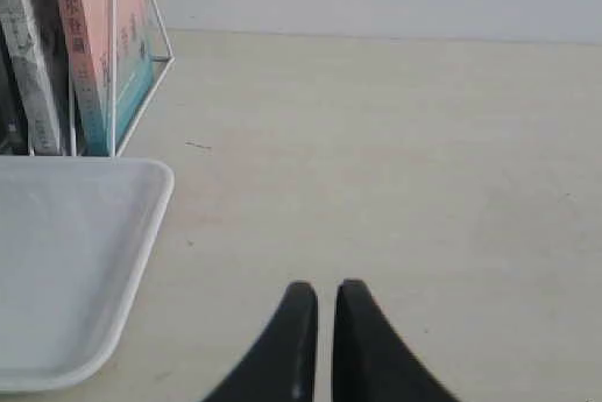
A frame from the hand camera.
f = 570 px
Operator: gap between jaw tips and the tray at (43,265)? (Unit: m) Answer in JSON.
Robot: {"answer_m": 0.298}
